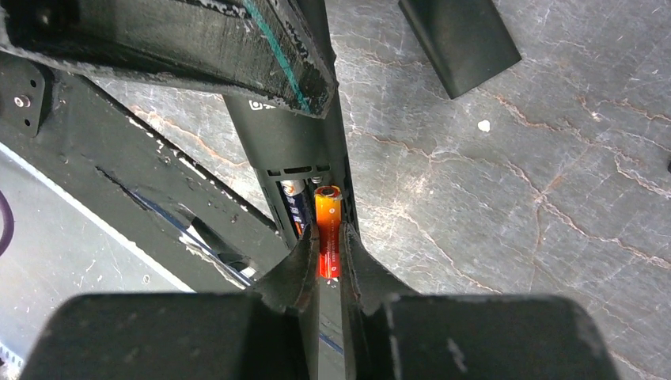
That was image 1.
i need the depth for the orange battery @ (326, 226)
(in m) 0.135 metres.
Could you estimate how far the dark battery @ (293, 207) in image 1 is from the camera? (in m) 0.151 metres.
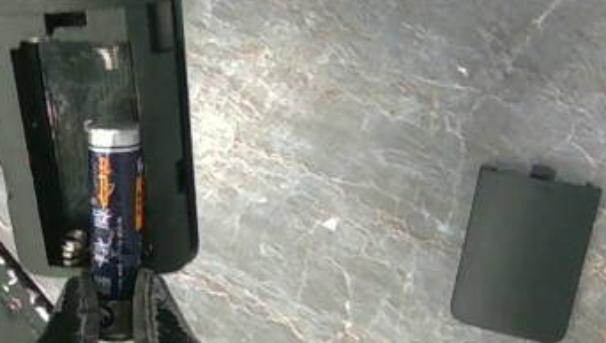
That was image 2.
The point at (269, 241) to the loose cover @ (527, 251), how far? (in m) 0.094 metres.
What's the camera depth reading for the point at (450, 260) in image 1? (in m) 0.239 metres.
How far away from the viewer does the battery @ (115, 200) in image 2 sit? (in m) 0.137 metres.
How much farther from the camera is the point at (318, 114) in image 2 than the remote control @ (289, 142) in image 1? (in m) 0.183 metres.
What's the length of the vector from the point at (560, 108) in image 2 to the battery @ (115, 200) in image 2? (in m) 0.193 metres.
